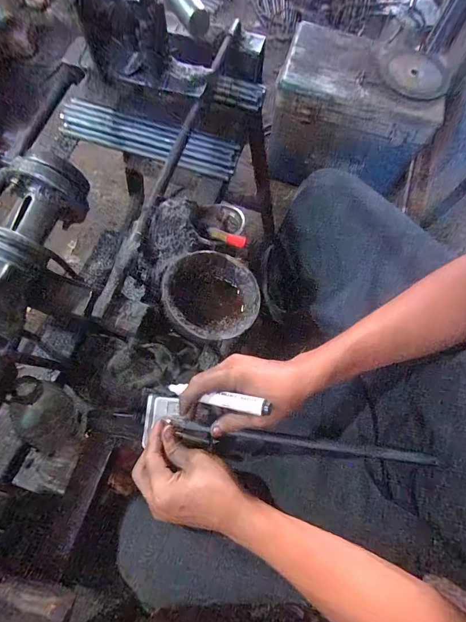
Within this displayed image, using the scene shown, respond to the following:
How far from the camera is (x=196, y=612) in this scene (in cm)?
80.6

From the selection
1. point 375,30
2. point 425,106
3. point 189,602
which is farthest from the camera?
point 375,30

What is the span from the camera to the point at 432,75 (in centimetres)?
101.9

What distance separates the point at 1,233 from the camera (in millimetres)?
335

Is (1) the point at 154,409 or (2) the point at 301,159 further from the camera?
(2) the point at 301,159

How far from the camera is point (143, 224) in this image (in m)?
0.42

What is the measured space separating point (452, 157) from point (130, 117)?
1013mm

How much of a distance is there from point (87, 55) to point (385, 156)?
0.92 m

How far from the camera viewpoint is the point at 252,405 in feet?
1.08

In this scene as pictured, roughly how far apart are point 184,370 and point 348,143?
0.97 m

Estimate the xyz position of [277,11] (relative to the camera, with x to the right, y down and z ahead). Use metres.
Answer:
(0.229, -1.546, 1.740)

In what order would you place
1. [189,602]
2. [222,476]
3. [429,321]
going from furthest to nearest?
[189,602], [429,321], [222,476]

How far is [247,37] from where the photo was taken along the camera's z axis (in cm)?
53.8

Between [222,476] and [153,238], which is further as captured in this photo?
[153,238]

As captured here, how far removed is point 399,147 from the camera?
103.2 centimetres

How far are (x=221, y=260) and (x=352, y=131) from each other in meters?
0.82

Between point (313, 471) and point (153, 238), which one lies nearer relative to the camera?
point (313, 471)

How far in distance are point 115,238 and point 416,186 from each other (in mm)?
1061

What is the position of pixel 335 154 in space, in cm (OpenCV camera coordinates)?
(33.7, -51.6, 109.9)

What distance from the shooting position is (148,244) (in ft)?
1.39

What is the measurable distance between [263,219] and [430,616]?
2.868 ft

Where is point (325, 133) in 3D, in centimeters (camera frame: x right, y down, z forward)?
(29.1, -55.8, 104.9)

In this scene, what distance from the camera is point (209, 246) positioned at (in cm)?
45.2
